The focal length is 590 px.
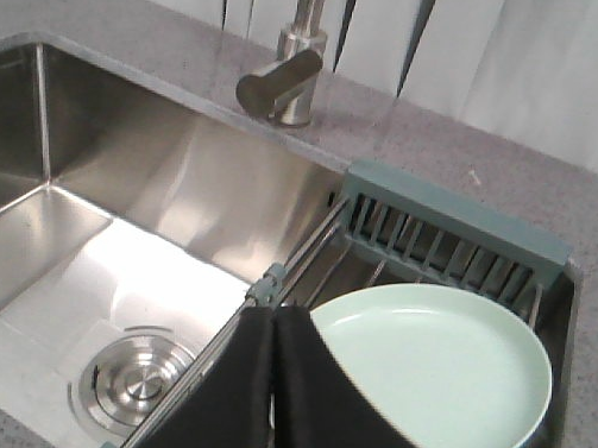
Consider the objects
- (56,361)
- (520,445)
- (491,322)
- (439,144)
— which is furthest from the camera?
(439,144)

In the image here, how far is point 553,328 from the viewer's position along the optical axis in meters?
0.44

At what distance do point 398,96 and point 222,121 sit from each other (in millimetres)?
213

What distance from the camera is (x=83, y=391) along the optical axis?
540 millimetres

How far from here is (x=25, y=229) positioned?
0.67m

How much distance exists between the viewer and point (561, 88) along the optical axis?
590mm

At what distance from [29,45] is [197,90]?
198 millimetres

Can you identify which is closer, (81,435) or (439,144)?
(81,435)

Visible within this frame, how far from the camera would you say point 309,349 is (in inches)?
3.84

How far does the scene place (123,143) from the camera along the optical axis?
2.126 ft

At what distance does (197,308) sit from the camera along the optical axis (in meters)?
0.63

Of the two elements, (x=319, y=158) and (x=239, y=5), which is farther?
(x=239, y=5)

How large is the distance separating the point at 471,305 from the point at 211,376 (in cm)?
37.7

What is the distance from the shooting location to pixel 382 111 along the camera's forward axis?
2.075 feet

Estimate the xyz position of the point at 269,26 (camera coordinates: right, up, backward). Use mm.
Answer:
(-35, 236, -699)

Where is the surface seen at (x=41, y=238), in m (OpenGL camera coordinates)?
(-0.292, -0.016, -0.663)

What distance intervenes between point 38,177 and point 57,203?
42 mm

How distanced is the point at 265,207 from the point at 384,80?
0.21m

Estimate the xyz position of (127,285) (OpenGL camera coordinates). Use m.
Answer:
(-0.185, -0.067, -0.637)

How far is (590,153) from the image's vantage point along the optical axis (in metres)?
0.61

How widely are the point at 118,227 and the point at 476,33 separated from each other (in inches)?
17.72

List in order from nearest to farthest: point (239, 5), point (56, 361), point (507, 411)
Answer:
point (507, 411)
point (56, 361)
point (239, 5)

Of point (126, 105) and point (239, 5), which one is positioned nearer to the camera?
point (126, 105)
